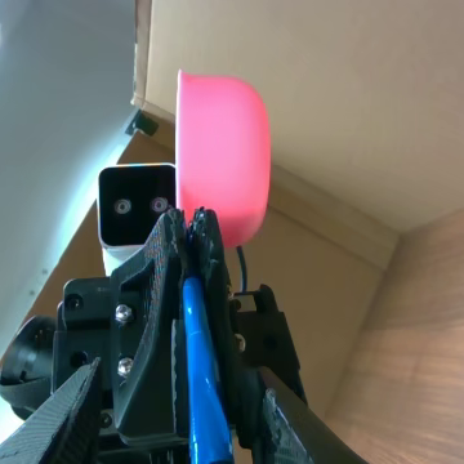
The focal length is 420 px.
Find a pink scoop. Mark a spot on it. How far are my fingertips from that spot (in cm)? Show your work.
Where the fingertips would meet: at (175, 384), depth ≈ 9.5 cm
Pink scoop: at (222, 121), depth ≈ 15.0 cm
Forward = object depth - fingertip depth = 15.0 - 9.5 = 5.5 cm
Right of the fingertips ≈ 1.7 cm
Down from the fingertips ≈ -7.4 cm
Straight-line distance = √(forward² + right² + down²) = √(5.5² + 1.7² + (-7.4)²) = 9.4 cm
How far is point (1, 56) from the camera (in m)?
2.673
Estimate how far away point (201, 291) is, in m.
0.110
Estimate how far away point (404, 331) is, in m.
0.849
